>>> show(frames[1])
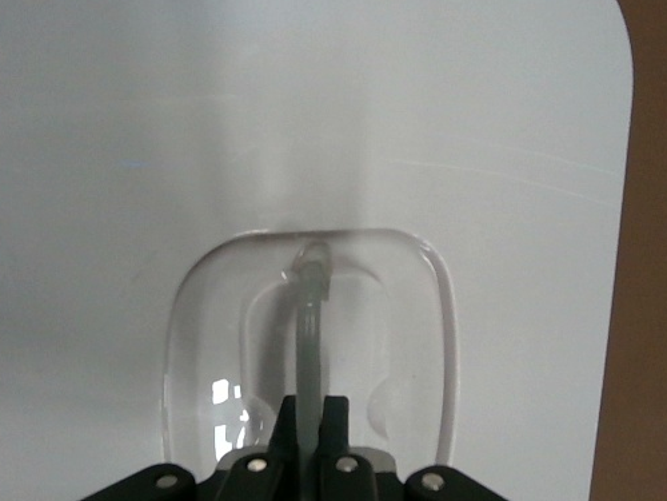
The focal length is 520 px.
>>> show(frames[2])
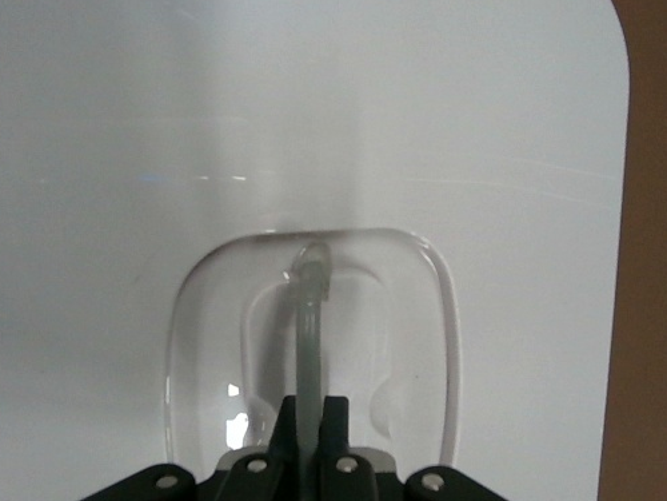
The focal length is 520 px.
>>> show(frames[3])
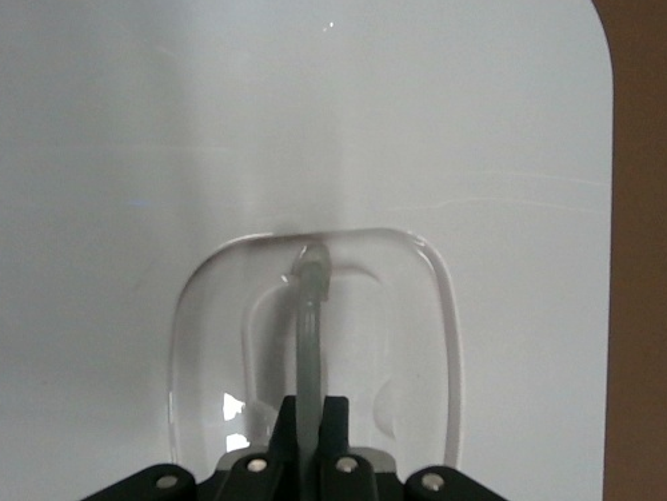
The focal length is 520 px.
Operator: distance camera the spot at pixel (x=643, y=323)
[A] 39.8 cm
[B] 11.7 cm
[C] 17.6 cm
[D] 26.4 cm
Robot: [A] 39.8 cm
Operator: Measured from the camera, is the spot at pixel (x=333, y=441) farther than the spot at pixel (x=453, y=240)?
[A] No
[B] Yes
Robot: [A] No
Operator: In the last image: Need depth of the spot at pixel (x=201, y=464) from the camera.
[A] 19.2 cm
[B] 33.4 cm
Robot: [A] 19.2 cm
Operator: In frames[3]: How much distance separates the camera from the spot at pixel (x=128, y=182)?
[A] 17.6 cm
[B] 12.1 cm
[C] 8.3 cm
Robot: [A] 17.6 cm
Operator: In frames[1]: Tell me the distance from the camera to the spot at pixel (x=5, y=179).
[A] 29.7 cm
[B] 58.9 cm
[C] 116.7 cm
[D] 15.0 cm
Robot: [D] 15.0 cm
